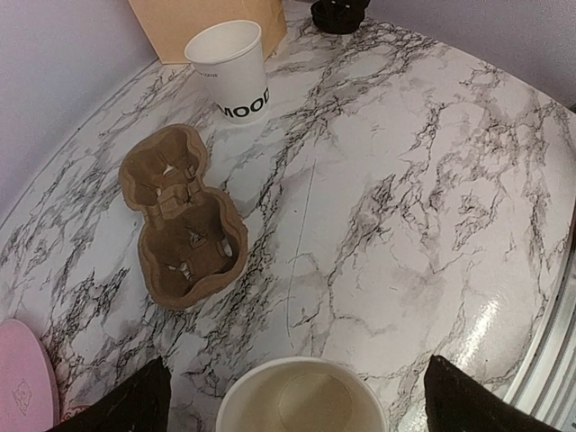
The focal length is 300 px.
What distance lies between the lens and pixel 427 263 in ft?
0.858

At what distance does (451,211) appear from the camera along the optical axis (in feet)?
0.918

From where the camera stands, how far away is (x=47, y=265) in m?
0.324

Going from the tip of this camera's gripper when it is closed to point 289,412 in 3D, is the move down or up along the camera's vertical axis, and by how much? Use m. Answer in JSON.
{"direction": "down", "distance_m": 0.108}

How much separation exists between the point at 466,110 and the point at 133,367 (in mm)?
492

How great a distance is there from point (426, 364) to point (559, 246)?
20.0cm

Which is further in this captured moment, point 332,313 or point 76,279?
point 76,279

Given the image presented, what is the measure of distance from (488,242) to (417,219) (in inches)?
3.11

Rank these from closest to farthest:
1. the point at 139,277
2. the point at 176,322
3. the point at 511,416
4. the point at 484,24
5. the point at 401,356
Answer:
the point at 511,416 < the point at 401,356 < the point at 176,322 < the point at 139,277 < the point at 484,24

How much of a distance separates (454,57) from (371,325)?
1.372ft

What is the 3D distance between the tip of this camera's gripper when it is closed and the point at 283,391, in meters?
0.165

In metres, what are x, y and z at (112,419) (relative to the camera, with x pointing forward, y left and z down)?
(0.057, 0.047, 0.051)

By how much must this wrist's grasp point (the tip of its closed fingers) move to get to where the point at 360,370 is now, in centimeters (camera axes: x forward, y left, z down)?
(13.8, -5.5, 7.1)

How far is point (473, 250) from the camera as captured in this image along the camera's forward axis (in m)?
0.258

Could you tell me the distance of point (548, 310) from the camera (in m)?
0.219

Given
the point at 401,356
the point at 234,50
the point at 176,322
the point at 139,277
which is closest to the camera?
the point at 401,356

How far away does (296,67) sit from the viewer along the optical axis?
408 mm

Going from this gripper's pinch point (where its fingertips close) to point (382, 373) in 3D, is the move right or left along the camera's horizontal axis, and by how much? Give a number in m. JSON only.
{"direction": "right", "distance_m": 0.074}

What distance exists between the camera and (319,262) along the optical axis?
278 millimetres

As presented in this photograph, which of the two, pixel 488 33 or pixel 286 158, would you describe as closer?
pixel 286 158

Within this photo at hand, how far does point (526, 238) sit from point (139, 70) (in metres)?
0.666

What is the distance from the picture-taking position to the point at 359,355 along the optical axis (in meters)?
0.236

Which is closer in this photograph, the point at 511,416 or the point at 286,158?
the point at 511,416

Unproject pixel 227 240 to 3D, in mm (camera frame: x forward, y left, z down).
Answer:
(298, 66, 19)

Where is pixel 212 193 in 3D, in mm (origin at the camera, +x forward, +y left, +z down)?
(275, 75, -26)

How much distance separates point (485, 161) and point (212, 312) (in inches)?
13.21

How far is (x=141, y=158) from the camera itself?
1.070 feet
